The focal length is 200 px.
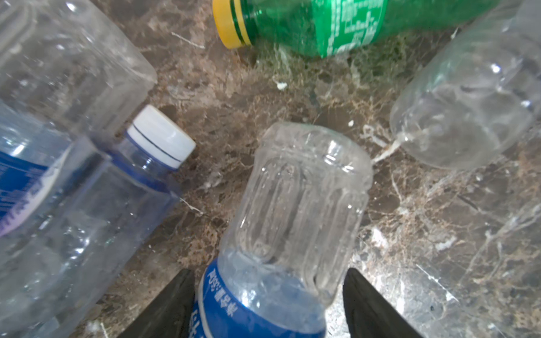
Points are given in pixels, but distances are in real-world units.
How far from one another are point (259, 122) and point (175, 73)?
0.234 ft

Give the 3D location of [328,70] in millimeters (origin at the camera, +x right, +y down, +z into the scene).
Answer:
(42, -68, 147)

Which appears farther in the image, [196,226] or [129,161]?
[196,226]

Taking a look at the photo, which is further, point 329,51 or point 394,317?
point 329,51

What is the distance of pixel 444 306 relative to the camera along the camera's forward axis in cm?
13.4

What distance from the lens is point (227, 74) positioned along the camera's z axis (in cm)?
14.6

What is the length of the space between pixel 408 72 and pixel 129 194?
193 millimetres

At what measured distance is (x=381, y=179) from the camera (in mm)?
141

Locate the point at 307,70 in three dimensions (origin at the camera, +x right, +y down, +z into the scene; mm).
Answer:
(27, -68, 147)

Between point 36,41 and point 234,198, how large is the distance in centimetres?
11.8

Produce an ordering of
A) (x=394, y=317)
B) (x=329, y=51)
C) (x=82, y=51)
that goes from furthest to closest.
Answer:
(x=329, y=51) → (x=82, y=51) → (x=394, y=317)

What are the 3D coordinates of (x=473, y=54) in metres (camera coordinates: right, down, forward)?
(0.105, -0.055, 0.104)

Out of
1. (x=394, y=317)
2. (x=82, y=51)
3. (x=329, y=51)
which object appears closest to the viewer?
(x=394, y=317)

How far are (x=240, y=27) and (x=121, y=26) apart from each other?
100mm

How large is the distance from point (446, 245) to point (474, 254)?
0.020 metres

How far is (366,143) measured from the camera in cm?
14.3

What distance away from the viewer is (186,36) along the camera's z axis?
149 mm

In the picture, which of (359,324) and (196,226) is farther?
(196,226)

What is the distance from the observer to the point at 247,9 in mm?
119

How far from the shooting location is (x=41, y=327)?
0.091 m

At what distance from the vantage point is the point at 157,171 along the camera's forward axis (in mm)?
99

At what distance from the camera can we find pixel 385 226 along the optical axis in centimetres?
13.8

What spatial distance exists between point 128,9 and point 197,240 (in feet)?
0.561
